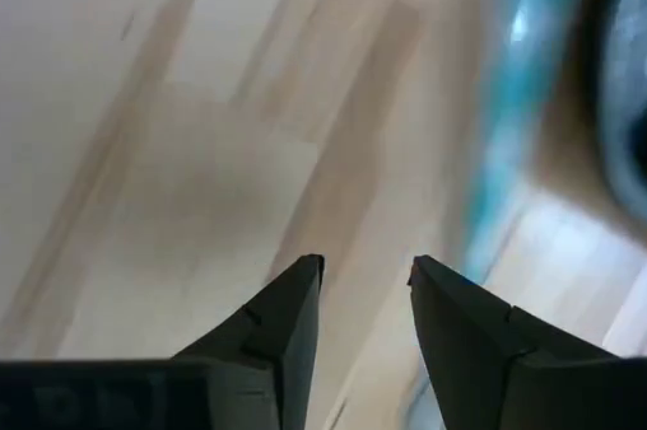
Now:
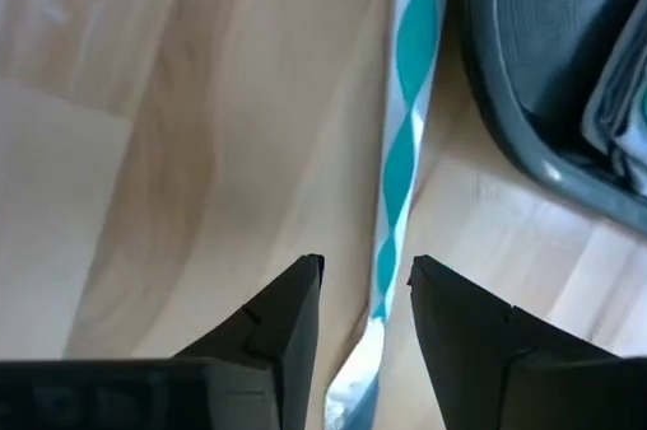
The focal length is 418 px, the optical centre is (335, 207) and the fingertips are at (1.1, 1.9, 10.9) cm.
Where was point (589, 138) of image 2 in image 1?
out of view
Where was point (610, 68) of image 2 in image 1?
out of view
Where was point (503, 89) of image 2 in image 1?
[608, 129]
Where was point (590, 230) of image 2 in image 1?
[645, 262]
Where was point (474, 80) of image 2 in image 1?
[587, 122]
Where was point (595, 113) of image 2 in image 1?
out of view
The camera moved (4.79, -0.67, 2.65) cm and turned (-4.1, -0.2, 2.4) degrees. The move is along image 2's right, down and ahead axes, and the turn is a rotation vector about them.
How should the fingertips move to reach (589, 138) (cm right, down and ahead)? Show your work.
In image 1: out of view, so can't triangulate
Depth ≈ 14.8 cm
Right of the camera = (x - centre x) · depth / focal length = (589 - 335) · 14.8 / 418 = 9.0 cm
Down from the camera = (y - centre y) · depth / focal length = (138 - 207) · 14.8 / 418 = -2.4 cm
Offset = (right, down, depth) - fingertips = (9.0, -2.4, 14.8) - (1.1, 1.9, 10.9) = (7.9, -4.3, 3.9) cm
Would closing now pinch that exact spot? no
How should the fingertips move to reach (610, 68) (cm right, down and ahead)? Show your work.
In image 1: out of view, so can't triangulate
Depth ≈ 14.3 cm
Right of the camera ≈ 9.5 cm
Down from the camera ≈ -4.9 cm
Offset = (right, down, depth) - fingertips = (9.5, -4.9, 14.3) - (1.1, 1.9, 10.9) = (8.4, -6.8, 3.4) cm
Would closing now pinch that exact spot? no
